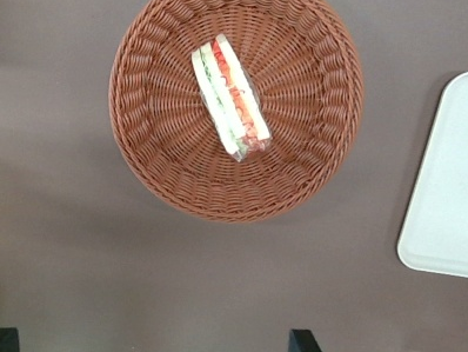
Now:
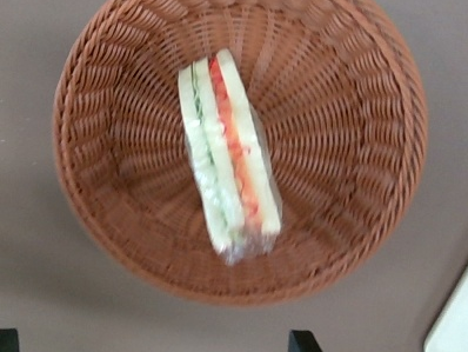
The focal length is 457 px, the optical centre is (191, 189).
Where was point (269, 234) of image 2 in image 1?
[263, 139]
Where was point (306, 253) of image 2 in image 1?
[295, 176]
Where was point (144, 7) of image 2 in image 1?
[165, 12]
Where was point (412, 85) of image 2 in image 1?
[345, 40]
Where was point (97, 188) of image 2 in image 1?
[140, 144]
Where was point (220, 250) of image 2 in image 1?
[232, 153]
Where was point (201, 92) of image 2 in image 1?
[208, 62]
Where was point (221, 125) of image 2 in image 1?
[223, 79]
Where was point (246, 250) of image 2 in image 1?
[249, 153]
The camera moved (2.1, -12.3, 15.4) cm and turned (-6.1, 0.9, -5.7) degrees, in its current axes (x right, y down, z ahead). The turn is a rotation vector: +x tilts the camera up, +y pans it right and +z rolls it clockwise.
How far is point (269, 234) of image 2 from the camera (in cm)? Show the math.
In image 1: (263, 139)
Lens distortion: small
With the camera's turn undone = (263, 139) rotated by (6.1, -0.9, 5.7) degrees = (264, 96)
Shift in y = 96 - 234 = -138 px
Pixels from centre = 96 - 189 = -93 px
Depth = (focal length · move down - pixels from centre · move ahead) / shift = (457 · (-12.3) - (-93) · 15.4) / (-138) = (-5621.1 - (-1432.2)) / (-138) = -4188.9 / (-138) = 30.4 cm
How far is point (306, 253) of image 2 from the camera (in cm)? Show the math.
In image 1: (295, 176)
Lens distortion: small
With the camera's turn undone = (295, 176) rotated by (6.1, -0.9, 5.7) degrees = (291, 137)
Shift in y = 137 - 253 = -116 px
Pixels from centre = 137 - 189 = -52 px
Depth = (focal length · move down - pixels from centre · move ahead) / shift = (457 · (-12.3) - (-52) · 15.4) / (-116) = (-5621.1 - (-800.8)) / (-116) = -4820.3 / (-116) = 41.6 cm
